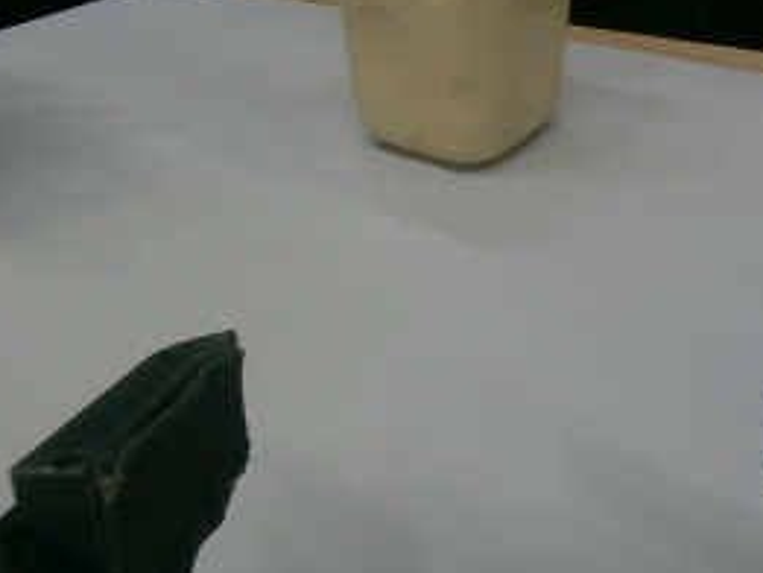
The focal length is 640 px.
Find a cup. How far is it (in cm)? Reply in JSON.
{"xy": [460, 57], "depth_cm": 25.4}
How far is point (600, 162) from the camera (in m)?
0.296
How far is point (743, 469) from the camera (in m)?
0.167
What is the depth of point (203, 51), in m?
0.446
